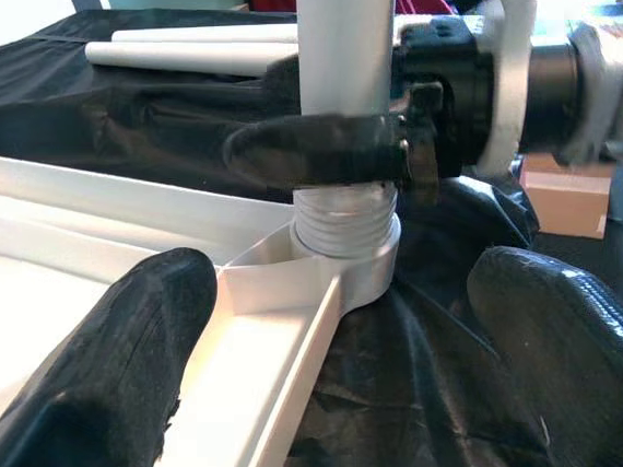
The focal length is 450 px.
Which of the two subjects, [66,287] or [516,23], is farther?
[66,287]

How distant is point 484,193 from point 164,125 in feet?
0.974

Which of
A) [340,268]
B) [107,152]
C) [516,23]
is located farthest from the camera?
[107,152]

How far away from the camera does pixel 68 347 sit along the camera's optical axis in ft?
0.205

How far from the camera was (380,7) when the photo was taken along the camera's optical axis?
6.44 inches

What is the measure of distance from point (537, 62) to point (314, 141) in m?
0.089

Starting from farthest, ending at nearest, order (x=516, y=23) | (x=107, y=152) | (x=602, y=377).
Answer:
(x=107, y=152) > (x=516, y=23) > (x=602, y=377)

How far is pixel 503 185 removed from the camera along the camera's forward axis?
301mm

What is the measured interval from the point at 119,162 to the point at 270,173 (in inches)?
9.89

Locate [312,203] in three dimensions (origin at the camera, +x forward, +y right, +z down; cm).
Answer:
(19.9, 0.0, -1.3)

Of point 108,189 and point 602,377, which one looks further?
point 108,189

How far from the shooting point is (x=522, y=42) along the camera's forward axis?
15.6 cm

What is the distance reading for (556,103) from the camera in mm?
171

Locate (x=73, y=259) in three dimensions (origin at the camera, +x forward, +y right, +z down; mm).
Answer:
(251, -136, 15)

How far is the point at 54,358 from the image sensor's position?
0.063 m

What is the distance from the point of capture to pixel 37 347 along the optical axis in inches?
8.55

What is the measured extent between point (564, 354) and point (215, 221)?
8.17 inches

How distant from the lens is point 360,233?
0.661 ft

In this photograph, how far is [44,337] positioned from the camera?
8.73 inches

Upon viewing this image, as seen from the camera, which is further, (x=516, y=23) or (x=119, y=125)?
(x=119, y=125)

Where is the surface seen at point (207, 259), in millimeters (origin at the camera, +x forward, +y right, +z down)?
(96, -23, 6)

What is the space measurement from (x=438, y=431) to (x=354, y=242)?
0.084m

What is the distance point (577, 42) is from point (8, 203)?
13.33 inches
